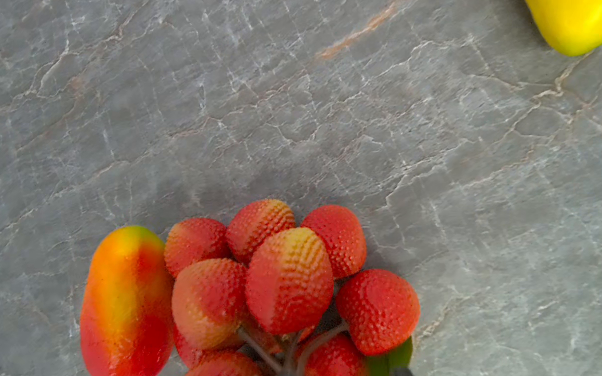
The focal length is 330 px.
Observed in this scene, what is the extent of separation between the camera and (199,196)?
0.224 m

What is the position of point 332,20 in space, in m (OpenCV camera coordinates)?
(0.021, -0.099, 0.214)

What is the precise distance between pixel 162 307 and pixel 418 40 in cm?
20.3

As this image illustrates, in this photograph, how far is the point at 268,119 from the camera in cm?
21.7

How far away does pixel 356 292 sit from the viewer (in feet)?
0.507

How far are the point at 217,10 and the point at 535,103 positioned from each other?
0.209 m

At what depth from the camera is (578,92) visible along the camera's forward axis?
0.537 ft

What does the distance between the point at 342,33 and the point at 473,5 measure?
0.077 metres

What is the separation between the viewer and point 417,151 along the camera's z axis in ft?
0.607

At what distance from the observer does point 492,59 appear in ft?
0.591

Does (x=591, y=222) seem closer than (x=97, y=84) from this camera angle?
Yes

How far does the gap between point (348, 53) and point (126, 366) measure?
202 millimetres

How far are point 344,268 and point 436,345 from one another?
6.6 centimetres

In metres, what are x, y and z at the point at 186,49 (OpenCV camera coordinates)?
(-0.078, -0.089, 0.245)

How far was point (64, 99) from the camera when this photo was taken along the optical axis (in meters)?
0.272

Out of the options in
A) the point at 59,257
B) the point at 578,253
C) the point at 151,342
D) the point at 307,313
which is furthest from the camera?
the point at 59,257

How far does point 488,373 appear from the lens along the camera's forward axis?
0.157 meters

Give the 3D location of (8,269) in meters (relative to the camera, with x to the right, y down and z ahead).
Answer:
(-0.210, 0.056, 0.263)

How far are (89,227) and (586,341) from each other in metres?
0.304

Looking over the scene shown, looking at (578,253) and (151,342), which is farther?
(151,342)

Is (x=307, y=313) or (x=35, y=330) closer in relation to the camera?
(x=307, y=313)

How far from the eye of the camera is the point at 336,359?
0.148m

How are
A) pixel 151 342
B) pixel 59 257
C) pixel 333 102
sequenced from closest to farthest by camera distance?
pixel 151 342 < pixel 333 102 < pixel 59 257
